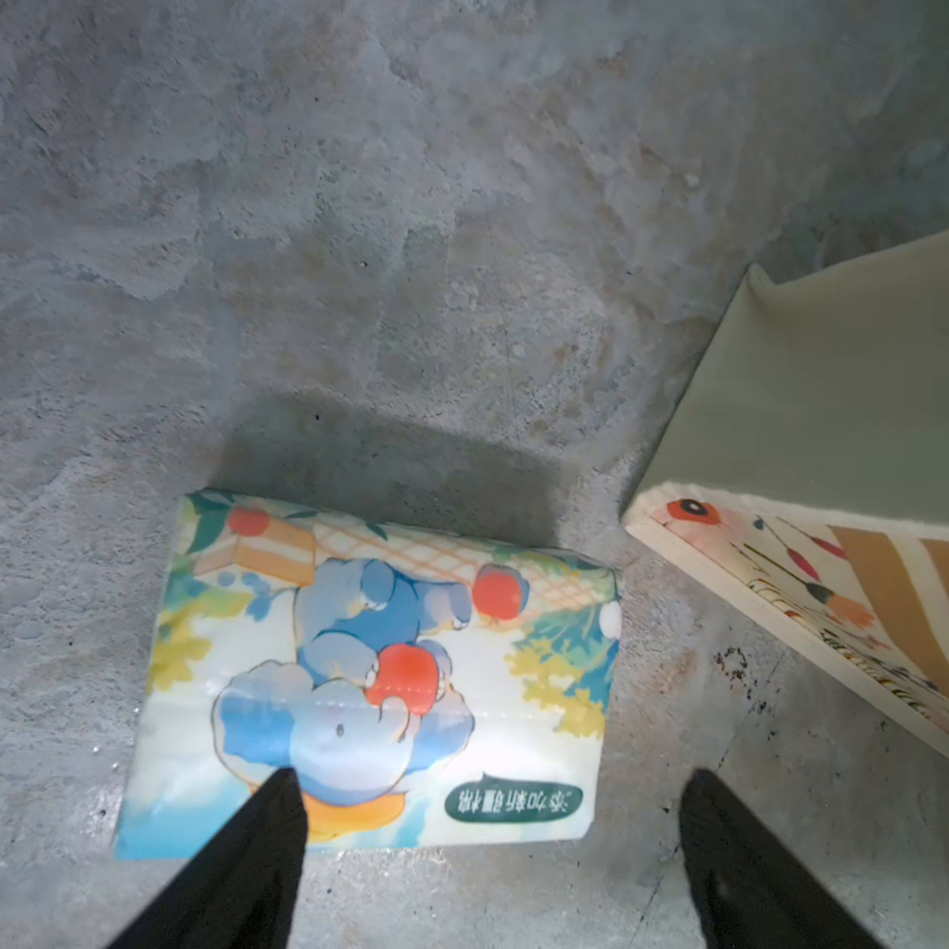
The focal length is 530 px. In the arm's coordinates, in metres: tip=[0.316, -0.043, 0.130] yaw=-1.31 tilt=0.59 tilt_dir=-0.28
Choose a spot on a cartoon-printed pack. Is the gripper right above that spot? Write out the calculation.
Cartoon-printed pack: pixel (399, 660)
Going straight down, the gripper lands at: (422, 675)
Offset right in the image ≈ -0.007 m
Offset up in the image ≈ 0.005 m
Image right, in the arm's axes = (cos(yaw), sin(yaw)) = (cos(-1.31), sin(-1.31)) = (0.258, -0.966)
Image up, in the arm's axes = (-sin(yaw), cos(yaw)) = (0.966, 0.258)
Move = offset right × image right + offset up × image up = -0.007 × (0.258, -0.966) + 0.005 × (0.966, 0.258) = (0.003, 0.008) m
New position = tip + move = (0.316, -0.043) + (0.003, 0.008) = (0.319, -0.035) m
Distance to move = √(0.003² + 0.008²) = 0.009 m
Lined up (within 0.02 m)? 0.009 < 0.02, so yes
